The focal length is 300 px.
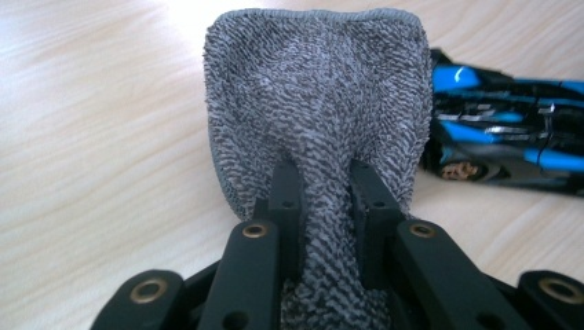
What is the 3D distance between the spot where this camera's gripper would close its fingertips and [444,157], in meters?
0.076

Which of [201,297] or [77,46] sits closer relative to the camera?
[201,297]

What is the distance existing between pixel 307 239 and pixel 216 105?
0.054m

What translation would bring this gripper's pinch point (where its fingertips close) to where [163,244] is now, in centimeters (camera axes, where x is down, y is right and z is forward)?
(3.1, -7.2, 3.1)

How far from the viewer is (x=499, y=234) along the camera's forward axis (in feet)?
0.489

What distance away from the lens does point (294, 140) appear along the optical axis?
0.091m

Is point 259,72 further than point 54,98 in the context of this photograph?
No

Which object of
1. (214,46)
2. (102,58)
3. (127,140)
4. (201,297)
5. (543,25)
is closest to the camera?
(201,297)

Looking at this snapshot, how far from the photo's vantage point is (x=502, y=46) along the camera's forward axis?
8.76 inches

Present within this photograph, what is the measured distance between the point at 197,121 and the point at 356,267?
0.454 feet

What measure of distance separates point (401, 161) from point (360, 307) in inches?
1.76

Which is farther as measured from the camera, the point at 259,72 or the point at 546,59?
the point at 546,59

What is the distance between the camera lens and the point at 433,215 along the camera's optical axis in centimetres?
15.4

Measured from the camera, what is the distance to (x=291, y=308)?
0.248ft

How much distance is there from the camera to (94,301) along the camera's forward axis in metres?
0.131

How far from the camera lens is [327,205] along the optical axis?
0.266ft

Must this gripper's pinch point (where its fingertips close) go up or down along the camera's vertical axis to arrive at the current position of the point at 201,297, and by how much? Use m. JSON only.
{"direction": "down", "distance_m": 0.022}

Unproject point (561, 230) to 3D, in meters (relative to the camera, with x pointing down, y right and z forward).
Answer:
(0.033, 0.137, 0.151)

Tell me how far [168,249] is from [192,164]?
4.8 cm

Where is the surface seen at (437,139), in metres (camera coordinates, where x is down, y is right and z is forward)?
(-0.013, 0.072, 0.148)

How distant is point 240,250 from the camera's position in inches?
2.49

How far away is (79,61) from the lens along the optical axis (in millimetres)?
207

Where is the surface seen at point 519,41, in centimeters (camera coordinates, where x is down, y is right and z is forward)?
(-9.4, 17.3, 22.5)

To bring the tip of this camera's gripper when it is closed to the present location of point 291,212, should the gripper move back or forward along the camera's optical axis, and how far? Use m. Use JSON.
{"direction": "back", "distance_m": 0.039}

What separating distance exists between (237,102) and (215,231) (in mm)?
74

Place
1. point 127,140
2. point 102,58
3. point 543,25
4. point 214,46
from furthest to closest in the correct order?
point 543,25 → point 102,58 → point 127,140 → point 214,46

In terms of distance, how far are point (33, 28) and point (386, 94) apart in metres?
0.270
